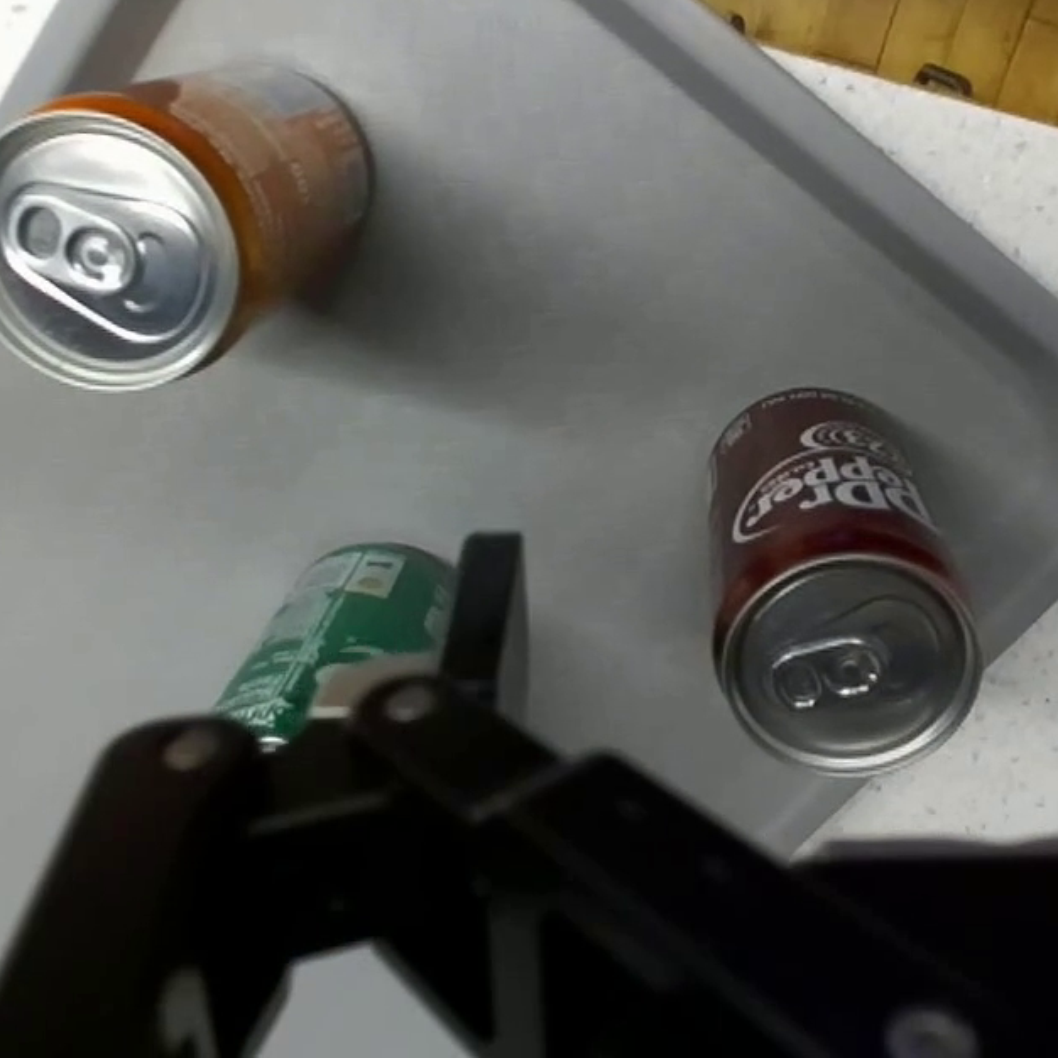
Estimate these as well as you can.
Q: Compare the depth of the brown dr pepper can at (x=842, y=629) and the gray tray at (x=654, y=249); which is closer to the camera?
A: the brown dr pepper can
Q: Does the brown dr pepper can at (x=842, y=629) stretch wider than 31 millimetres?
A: yes
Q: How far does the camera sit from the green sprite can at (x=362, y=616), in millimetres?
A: about 321 millimetres
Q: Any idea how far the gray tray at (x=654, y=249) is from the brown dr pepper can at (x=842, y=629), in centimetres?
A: about 12.7 centimetres
